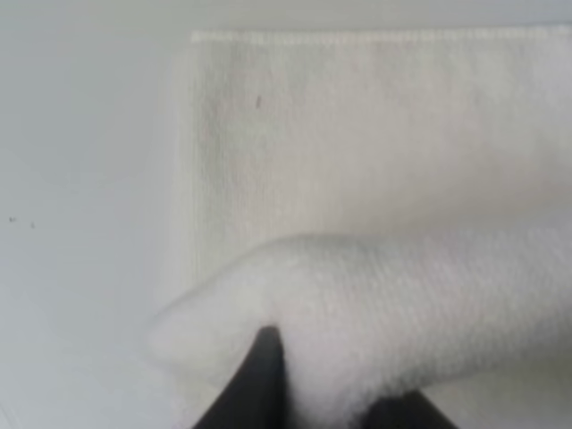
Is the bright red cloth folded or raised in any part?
The cloth is off-white rather than red, and part of it is raised in a fold.
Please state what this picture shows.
The picture shows a blurry close view of pale, off-white cloth on a light grey surface, with dark shapes at the bottom edge.
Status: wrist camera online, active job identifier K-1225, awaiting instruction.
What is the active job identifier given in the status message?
The active job identifier is K-1225.
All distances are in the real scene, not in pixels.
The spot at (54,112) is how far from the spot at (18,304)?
About 8.4 centimetres.
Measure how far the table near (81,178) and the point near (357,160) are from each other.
About 12.0 centimetres.
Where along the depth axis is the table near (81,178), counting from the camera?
About 23.5 centimetres.
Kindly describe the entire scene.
A pale, off-white cloth with a straight upper edge lies on a plain light grey surface that bears a few small dark specks. A raised fold of cloth extends across the lower right portion of the view. Dark, out-of-focus shapes, which may be the gripper's fingers, appear at the bottom edge.
